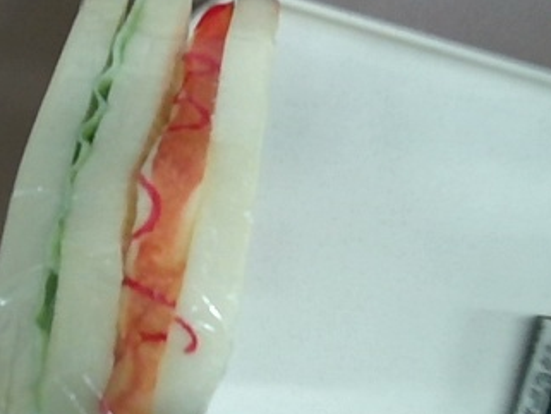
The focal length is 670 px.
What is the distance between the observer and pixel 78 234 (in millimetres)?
124

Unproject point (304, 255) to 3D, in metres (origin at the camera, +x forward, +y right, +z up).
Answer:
(0.279, 0.011, -0.019)

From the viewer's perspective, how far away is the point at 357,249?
28.2 centimetres

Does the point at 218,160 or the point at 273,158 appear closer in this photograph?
the point at 218,160

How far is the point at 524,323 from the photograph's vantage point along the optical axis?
0.308 m

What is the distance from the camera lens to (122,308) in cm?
12.0

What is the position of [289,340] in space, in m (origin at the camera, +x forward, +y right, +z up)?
(0.293, 0.005, -0.057)

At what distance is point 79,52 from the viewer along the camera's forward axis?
15.2 centimetres

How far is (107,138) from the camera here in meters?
0.135

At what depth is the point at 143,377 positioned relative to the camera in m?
0.117

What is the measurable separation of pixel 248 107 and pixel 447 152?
14.9cm

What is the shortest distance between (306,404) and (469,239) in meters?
0.101

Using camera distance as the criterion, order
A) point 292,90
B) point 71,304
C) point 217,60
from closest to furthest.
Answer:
point 71,304 < point 217,60 < point 292,90

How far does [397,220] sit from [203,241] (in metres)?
0.164

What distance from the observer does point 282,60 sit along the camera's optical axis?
24.7cm

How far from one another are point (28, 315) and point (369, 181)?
6.88 inches

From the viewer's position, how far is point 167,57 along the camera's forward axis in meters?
0.147

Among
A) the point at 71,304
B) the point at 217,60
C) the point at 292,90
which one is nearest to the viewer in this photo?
the point at 71,304

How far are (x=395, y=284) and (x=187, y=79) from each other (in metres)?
0.173

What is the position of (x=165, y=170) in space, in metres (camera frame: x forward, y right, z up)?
(0.132, -0.022, 0.007)

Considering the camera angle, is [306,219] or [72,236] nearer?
[72,236]

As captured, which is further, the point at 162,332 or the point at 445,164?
the point at 445,164

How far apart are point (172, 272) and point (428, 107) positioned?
0.168m
